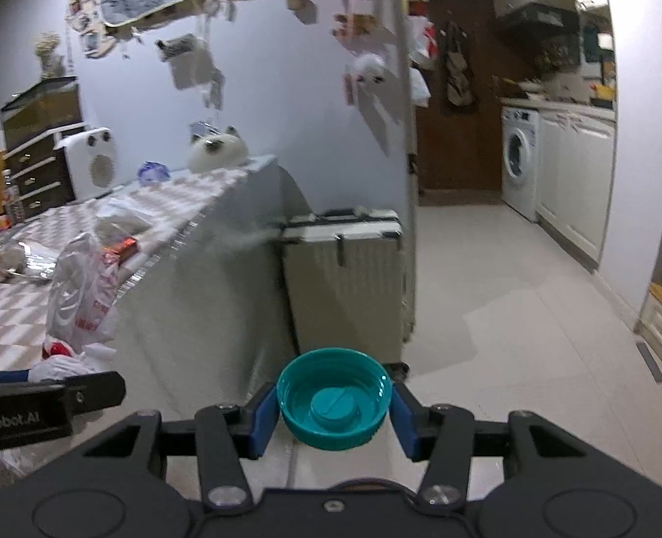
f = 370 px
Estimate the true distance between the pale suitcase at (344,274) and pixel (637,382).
Somewhere around 46.6 in.
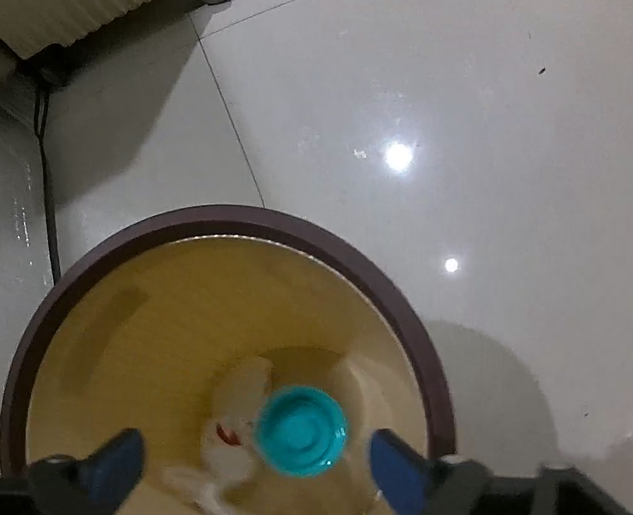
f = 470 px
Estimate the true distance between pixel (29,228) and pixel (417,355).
Somewhere around 20.4 in.
